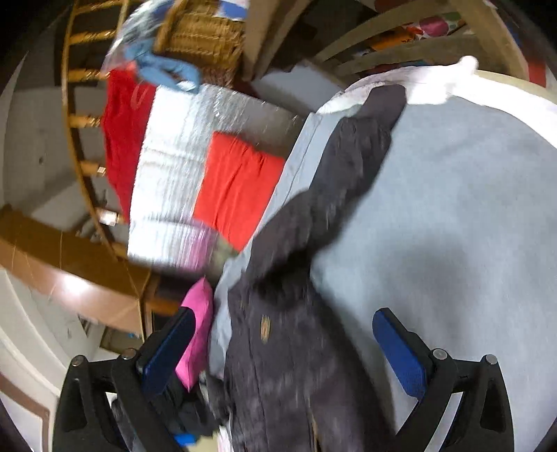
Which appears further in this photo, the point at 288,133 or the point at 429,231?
the point at 288,133

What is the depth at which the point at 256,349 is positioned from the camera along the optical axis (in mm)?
323

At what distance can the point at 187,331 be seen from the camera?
0.309 feet

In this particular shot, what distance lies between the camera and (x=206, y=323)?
660 mm

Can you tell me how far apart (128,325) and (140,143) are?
3.083ft

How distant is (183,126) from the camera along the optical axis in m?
0.65

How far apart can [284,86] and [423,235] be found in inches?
31.80

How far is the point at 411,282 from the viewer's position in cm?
13.7

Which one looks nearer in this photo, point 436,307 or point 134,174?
point 436,307

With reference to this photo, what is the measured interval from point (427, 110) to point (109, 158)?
1027 mm

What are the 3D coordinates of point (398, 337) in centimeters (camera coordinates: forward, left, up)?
(7.9, -5.1, -4.0)

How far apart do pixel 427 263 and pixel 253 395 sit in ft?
1.07

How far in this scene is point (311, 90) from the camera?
2.230 ft

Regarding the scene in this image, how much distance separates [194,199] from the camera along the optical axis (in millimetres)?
843

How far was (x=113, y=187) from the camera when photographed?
28.81 inches

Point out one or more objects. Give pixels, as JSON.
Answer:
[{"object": "chest badge", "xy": [265, 329]}]

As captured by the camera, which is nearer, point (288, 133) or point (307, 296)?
point (307, 296)

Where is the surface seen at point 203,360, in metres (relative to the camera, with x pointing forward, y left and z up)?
(0.692, 0.297, -0.434)
